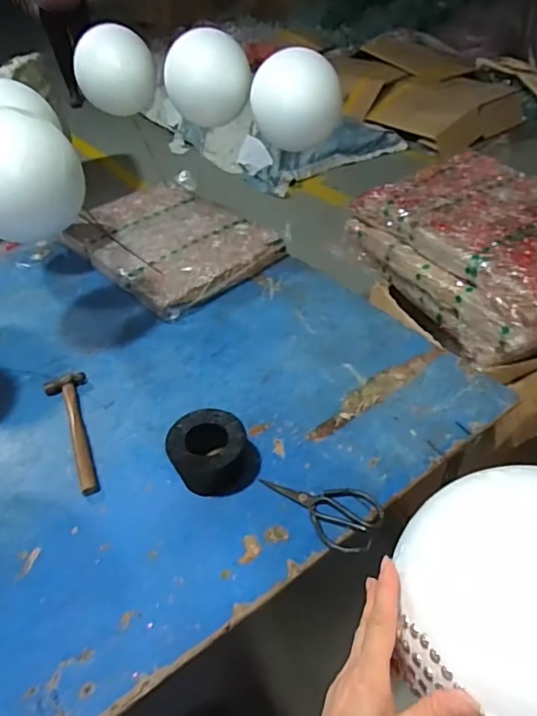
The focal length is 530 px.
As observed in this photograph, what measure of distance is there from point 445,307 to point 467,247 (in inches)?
4.98

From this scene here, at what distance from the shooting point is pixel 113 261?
4.151ft

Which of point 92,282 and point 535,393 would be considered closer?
point 535,393

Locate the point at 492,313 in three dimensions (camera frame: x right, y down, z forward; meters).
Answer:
(0.412, -0.080, 0.970)

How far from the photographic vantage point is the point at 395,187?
4.089 ft

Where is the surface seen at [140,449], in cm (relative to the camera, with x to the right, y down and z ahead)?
(-21.2, 15.2, 86.8)

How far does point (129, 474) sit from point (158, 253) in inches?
24.41

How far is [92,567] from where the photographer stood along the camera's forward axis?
0.721 meters

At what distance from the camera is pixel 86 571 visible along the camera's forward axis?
717 mm

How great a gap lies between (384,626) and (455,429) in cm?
57.7

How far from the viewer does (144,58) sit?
1.471 m

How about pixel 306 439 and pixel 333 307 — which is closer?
pixel 306 439

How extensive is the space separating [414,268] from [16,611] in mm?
950

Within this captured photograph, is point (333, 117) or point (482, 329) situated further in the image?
point (333, 117)

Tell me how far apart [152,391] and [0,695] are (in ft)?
1.687

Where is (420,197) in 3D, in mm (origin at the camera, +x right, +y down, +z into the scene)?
(342, -360, 1199)

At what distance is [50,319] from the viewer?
1.200 m

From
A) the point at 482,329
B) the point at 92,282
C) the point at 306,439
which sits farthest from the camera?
the point at 92,282

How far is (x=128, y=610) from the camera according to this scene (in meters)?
0.675

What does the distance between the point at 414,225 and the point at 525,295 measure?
0.297 m

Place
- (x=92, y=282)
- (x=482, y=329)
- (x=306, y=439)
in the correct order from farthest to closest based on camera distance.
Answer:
(x=92, y=282)
(x=482, y=329)
(x=306, y=439)

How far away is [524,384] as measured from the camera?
103.4 cm

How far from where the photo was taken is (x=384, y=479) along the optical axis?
776mm
